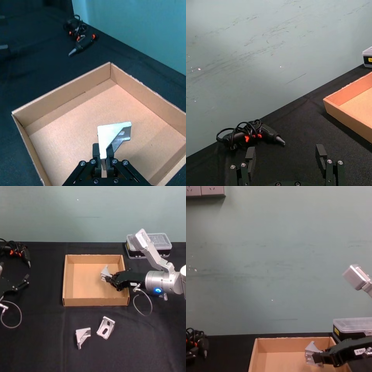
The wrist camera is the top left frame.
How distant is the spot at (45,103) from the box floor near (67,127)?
56 millimetres

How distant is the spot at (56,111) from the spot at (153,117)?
171 millimetres

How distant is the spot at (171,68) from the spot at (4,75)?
383 millimetres

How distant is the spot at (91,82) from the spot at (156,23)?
484 millimetres

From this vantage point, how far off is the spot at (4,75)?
356 millimetres

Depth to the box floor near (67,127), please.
253 millimetres

